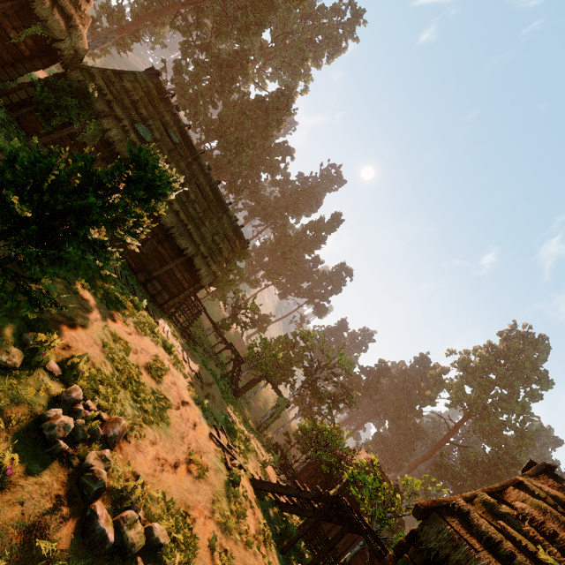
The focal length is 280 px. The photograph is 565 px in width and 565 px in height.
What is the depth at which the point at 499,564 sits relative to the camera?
5141mm

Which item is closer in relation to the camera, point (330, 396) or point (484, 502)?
point (484, 502)

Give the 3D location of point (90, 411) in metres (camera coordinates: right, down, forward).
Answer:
(-3.45, 2.32, 5.07)

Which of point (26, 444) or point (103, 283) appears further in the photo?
point (103, 283)

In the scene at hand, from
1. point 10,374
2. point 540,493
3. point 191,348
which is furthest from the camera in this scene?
point 191,348

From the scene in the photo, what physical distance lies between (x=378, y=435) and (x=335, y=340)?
71.3 ft

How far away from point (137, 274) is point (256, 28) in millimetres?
44024

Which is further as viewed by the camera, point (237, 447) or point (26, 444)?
point (237, 447)

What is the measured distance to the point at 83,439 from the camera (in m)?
4.54

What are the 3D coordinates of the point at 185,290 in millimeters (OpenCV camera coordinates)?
(-6010, 521, 17562)

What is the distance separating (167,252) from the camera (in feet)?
55.4

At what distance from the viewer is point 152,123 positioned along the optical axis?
16375 mm

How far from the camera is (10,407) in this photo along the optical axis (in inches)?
159

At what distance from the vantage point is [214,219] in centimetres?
1955

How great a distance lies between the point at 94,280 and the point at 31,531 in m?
7.24

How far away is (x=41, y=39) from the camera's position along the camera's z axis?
12148mm

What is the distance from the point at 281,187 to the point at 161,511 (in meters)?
64.2

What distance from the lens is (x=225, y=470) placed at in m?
8.38

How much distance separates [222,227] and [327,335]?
53.1 meters

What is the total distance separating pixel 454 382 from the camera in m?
55.3

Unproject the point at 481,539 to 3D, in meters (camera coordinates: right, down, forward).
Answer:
(3.92, 5.07, 5.56)

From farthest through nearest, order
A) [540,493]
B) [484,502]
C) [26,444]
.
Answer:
[540,493] > [484,502] > [26,444]

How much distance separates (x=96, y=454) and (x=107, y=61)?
94749mm
